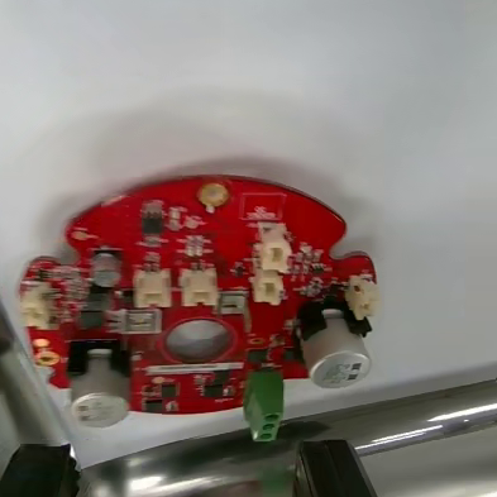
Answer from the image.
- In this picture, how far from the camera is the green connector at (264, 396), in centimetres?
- 14.4cm
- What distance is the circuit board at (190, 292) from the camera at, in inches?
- 4.6in
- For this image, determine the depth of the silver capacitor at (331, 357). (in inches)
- 4.8in
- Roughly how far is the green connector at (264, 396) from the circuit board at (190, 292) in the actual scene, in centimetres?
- 4.8cm
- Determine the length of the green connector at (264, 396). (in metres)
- 0.021m
